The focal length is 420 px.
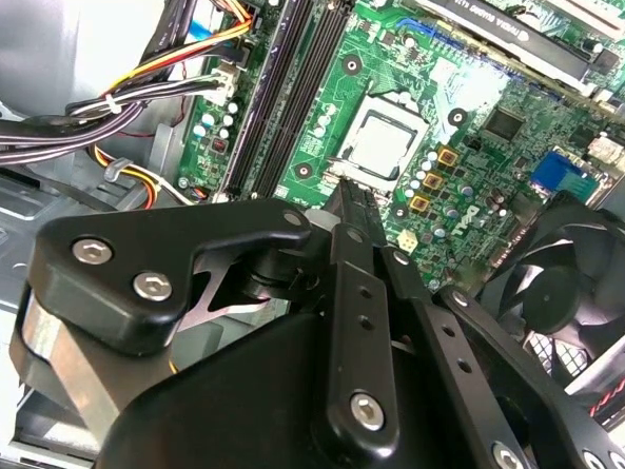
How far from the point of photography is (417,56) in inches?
9.67

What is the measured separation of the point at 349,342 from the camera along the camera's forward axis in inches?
2.98

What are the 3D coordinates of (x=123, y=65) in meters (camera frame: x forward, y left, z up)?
(0.271, 0.122, 0.109)

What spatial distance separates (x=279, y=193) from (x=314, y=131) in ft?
0.171

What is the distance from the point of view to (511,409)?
97 mm

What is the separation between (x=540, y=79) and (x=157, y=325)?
0.201m

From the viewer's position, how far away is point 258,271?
0.359 ft

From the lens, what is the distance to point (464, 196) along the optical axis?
288 mm

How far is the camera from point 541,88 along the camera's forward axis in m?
0.250

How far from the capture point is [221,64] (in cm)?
24.0

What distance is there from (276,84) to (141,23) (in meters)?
0.093

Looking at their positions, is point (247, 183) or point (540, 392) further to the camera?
point (247, 183)

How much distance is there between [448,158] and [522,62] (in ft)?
0.308

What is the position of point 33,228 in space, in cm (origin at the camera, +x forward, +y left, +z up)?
(20.9, 14.0, 0.3)

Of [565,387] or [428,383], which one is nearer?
[428,383]

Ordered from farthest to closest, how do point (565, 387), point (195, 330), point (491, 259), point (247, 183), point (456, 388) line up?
point (195, 330) > point (491, 259) > point (247, 183) > point (565, 387) > point (456, 388)

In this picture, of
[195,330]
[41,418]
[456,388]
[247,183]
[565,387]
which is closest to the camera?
[456,388]

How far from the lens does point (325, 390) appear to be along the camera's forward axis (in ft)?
0.214

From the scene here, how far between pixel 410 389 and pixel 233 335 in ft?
0.945

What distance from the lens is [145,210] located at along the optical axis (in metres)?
0.091

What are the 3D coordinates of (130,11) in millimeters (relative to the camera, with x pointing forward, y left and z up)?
(256, 112, 137)

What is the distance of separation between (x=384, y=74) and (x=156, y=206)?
18.9 cm

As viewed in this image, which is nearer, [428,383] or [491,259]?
[428,383]
